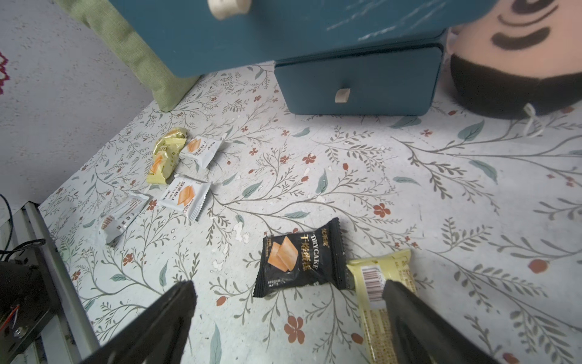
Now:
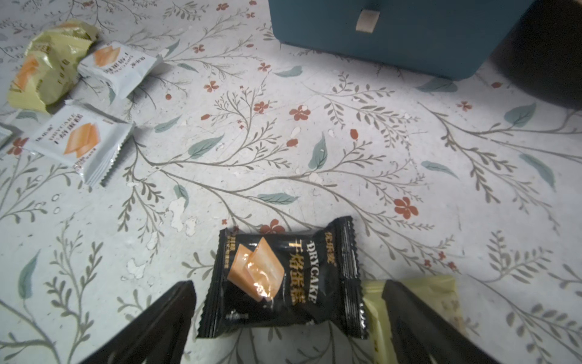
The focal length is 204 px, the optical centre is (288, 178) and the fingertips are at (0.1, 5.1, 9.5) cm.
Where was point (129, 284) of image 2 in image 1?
[214, 274]
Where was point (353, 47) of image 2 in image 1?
[341, 109]
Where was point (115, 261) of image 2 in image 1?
[206, 262]
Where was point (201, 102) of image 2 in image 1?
[248, 162]
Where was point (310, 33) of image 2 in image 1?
[311, 106]
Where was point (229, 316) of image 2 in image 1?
[269, 282]
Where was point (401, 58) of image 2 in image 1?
[374, 110]
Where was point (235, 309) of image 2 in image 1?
[273, 277]
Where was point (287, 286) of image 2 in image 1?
[300, 261]
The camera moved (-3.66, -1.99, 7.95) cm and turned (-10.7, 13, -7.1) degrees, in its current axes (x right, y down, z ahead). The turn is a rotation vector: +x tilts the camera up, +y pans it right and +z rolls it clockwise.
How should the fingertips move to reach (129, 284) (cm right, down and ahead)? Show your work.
In image 1: (214, 274)
Lens distortion: small
Without the rotation = (214, 274) rotated by (10.7, -13, 7.1) degrees = (153, 226)
Shift in y = 226 - 284 = -58 px
Pixels from centre = 226 - 178 = 48 px
Depth = (focal length · move down - pixels from centre · move ahead) / shift = (204 · (-1.99) - 48 · 7.95) / (-58) = (-405.96 - 381.6) / (-58) = -787.56 / (-58) = 13.6 cm
Right of the camera ≈ -10.7 cm
Down from the camera ≈ 6.6 cm
From the fingertips = (right, down, depth) - fingertips = (-10.7, 6.6, 13.6) - (0.1, 5.1, 9.5) = (-10.8, 1.5, 4.1) cm
Between the fingers? no
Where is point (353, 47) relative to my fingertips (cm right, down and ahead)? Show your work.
In image 1: (341, 109)
Lens distortion: small
Without the rotation = (341, 109) rotated by (10.7, -13, 7.1) degrees = (307, 72)
Shift in x = 307 - 353 = -46 px
Pixels from centre = 307 - 288 = 19 px
Depth = (focal length · move right - pixels from centre · move ahead) / shift = (204 · (-3.66) - 19 · 7.95) / (-46) = (-746.64 - 151.05) / (-46) = -897.69 / (-46) = 19.5 cm
Right of the camera ≈ 6.2 cm
Down from the camera ≈ -11.7 cm
From the fingertips = (right, down, depth) - fingertips = (6.2, -11.7, 19.5) - (0.1, 5.1, 9.5) = (6.1, -16.8, 10.0) cm
Between the fingers? no
